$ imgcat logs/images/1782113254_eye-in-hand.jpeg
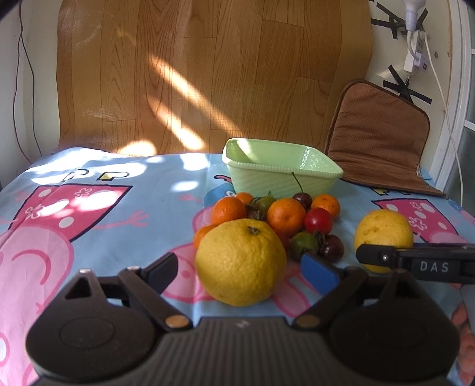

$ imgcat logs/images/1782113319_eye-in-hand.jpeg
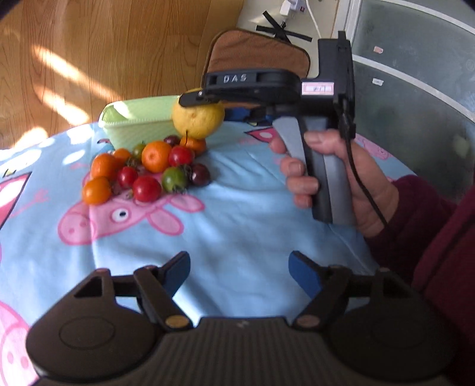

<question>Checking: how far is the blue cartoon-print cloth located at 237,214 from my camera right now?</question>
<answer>23.4 centimeters.</answer>
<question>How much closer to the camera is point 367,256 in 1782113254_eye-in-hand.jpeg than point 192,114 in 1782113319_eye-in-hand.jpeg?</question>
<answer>7.2 centimeters.</answer>
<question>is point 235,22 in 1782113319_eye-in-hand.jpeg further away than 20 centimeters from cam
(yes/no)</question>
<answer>Yes.</answer>
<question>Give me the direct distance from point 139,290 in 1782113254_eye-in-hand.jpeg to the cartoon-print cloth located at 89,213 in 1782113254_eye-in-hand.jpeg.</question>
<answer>22.5 centimeters.</answer>
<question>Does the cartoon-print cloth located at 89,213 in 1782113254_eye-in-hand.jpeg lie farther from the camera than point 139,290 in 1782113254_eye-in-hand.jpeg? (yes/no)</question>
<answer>Yes.</answer>
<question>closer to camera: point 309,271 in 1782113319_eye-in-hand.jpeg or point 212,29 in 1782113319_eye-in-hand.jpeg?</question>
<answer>Point 309,271 in 1782113319_eye-in-hand.jpeg.</answer>
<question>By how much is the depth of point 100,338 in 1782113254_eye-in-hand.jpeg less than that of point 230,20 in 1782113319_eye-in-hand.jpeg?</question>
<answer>36.9 centimeters.</answer>
